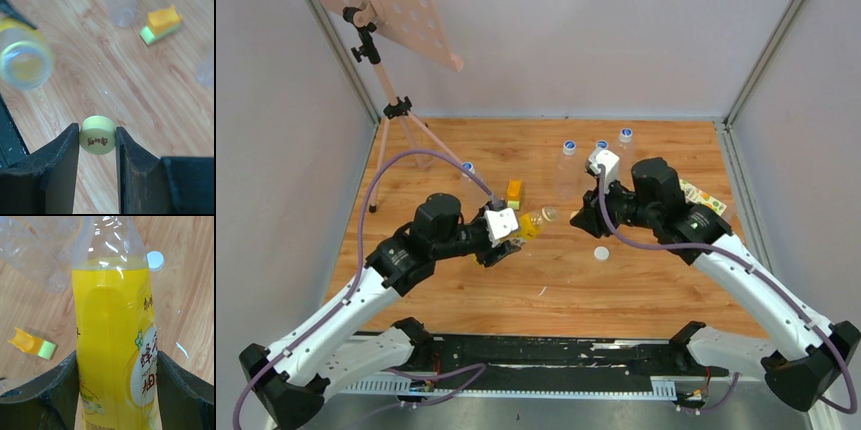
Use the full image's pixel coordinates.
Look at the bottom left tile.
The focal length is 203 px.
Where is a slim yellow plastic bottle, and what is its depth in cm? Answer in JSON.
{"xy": [113, 332], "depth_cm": 10.1}
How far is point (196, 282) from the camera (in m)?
0.380
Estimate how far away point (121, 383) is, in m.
0.114
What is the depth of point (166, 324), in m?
0.374
